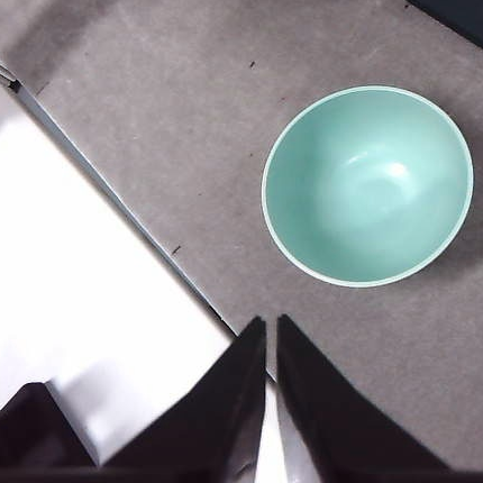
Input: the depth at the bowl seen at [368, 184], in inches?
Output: 13.3 in.
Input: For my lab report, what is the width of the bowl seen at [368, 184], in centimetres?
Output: Roughly 11.8 cm.
